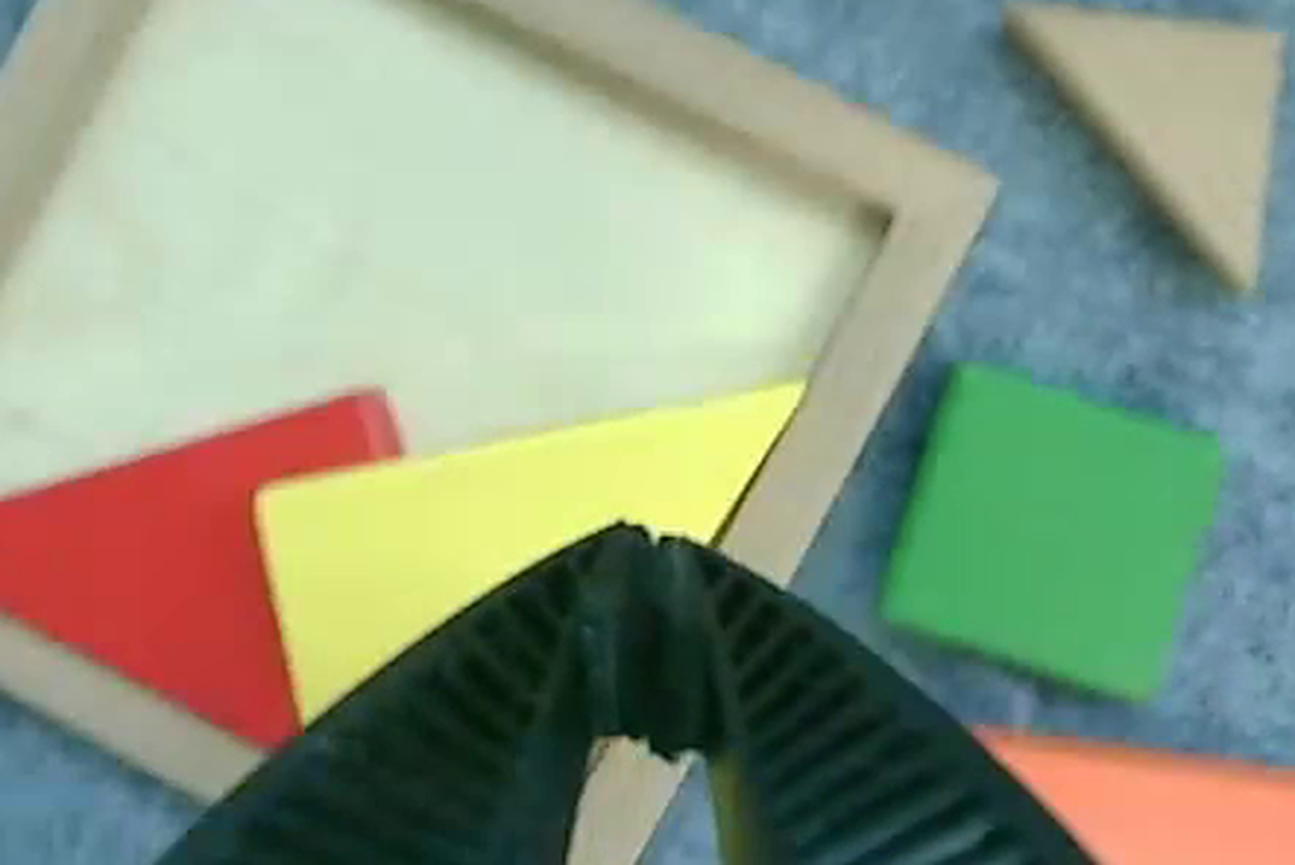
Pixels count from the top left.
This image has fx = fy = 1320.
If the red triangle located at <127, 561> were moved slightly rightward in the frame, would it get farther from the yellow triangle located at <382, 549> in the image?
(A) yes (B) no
B
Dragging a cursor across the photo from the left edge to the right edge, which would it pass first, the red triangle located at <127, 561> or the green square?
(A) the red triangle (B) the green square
A
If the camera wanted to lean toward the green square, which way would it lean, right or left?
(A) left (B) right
B
